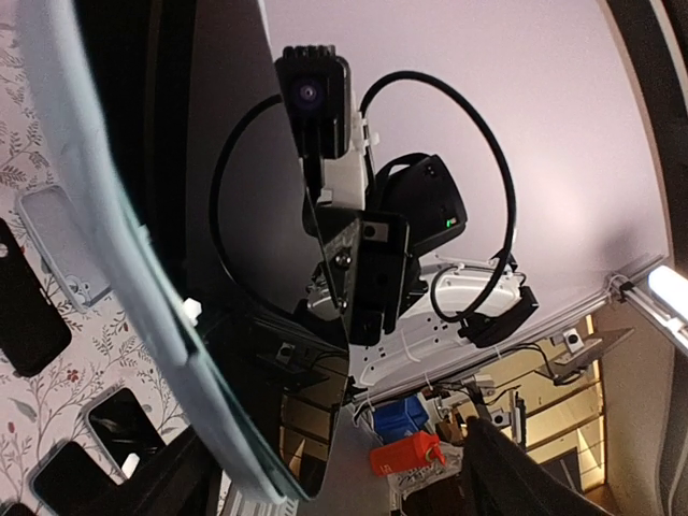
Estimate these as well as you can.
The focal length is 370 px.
**Question:** Current distance from fingertips to the black case at <34, 333>?
**Answer:** Around 328 mm, I'd say.

**Question:** In the eye-in-hand camera, how far vertically is the phone at <118, 421> from the gripper's approach line?
**Answer:** 194 mm down in the wrist view.

**Question:** Please report the distance between the lens and the phone at <118, 421>.
**Answer:** The phone at <118, 421> sits about 297 mm away.

